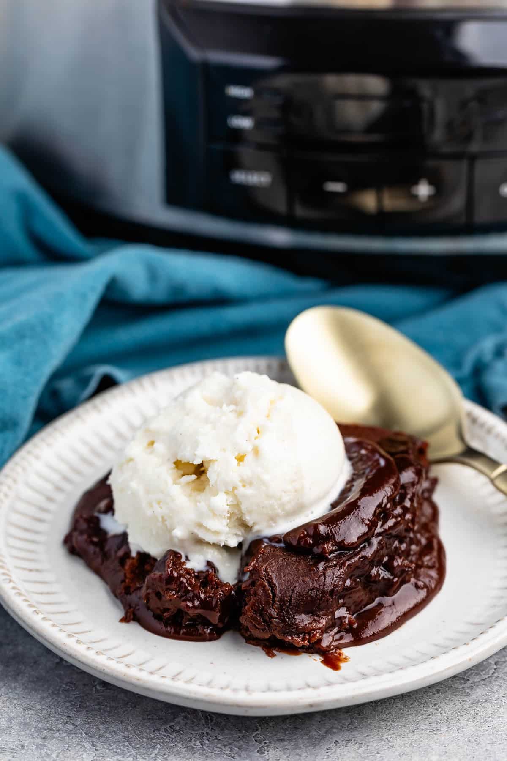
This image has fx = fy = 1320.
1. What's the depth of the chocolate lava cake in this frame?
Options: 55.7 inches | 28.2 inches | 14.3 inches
14.3 inches
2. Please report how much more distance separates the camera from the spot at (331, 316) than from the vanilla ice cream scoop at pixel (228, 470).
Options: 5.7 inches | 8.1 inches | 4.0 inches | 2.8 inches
4.0 inches
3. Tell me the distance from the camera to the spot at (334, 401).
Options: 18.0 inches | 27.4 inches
18.0 inches
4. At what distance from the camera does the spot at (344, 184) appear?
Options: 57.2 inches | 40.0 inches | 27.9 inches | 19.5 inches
19.5 inches
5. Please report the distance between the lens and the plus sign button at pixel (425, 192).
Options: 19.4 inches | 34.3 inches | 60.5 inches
19.4 inches
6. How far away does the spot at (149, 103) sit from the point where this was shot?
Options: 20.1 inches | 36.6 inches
20.1 inches
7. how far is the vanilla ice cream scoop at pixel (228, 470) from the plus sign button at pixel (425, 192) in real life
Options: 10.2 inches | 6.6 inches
6.6 inches
